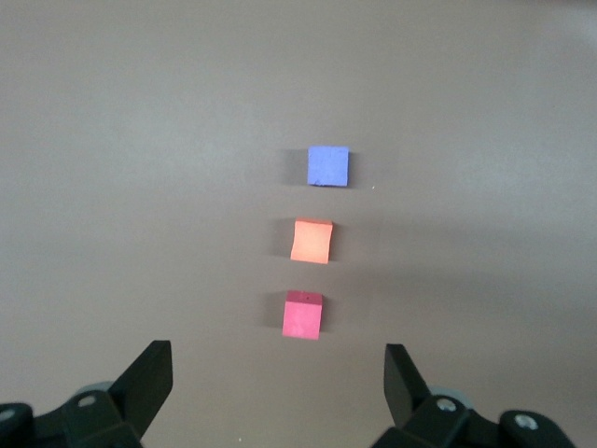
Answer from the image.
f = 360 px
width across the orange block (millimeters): 56
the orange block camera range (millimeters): 571
